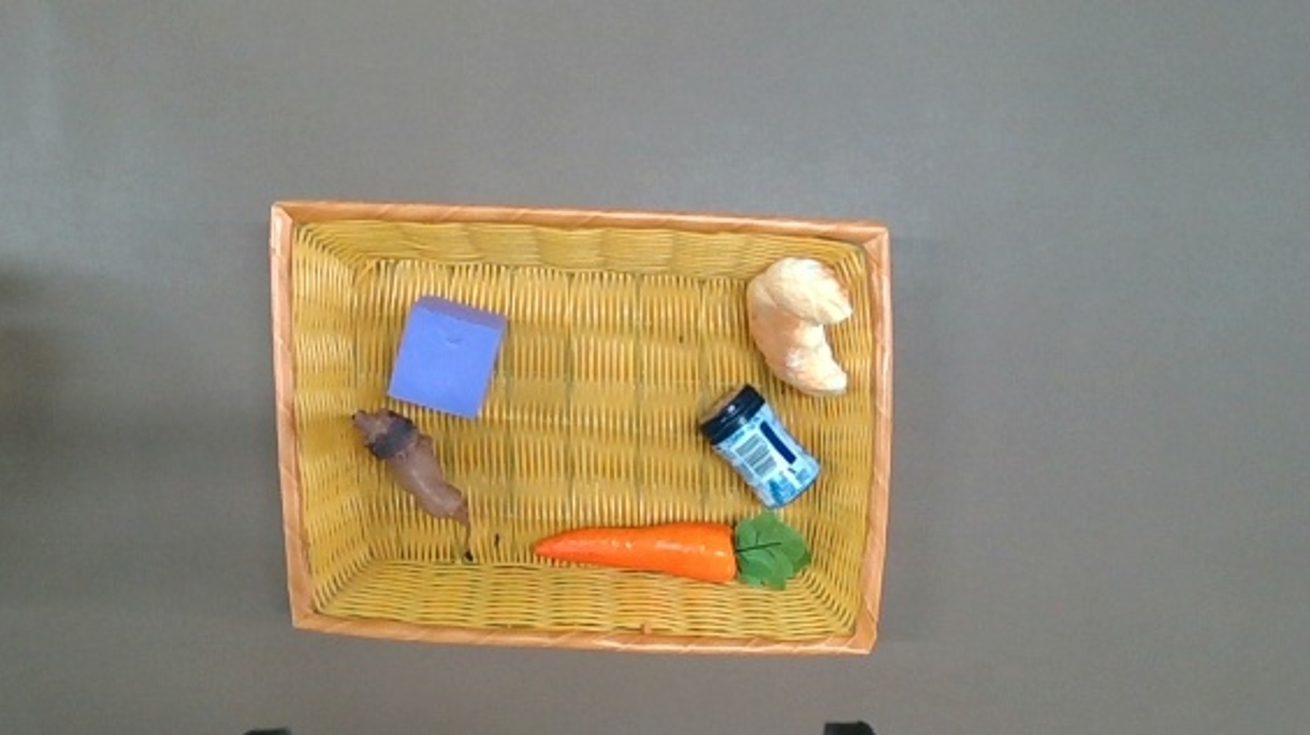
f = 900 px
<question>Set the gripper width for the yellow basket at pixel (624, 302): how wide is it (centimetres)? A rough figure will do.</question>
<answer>28 centimetres</answer>
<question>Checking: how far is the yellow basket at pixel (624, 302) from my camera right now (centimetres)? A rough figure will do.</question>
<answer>The camera is 62 centimetres from the yellow basket at pixel (624, 302).</answer>
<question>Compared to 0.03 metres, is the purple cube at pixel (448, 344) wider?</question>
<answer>yes</answer>
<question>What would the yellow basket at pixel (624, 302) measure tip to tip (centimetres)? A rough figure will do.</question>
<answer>About 40 centimetres.</answer>
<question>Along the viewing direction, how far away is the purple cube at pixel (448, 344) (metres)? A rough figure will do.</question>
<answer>The purple cube at pixel (448, 344) sits about 0.57 metres away.</answer>
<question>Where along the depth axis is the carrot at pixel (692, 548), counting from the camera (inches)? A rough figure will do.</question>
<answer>The depth is 24 inches.</answer>
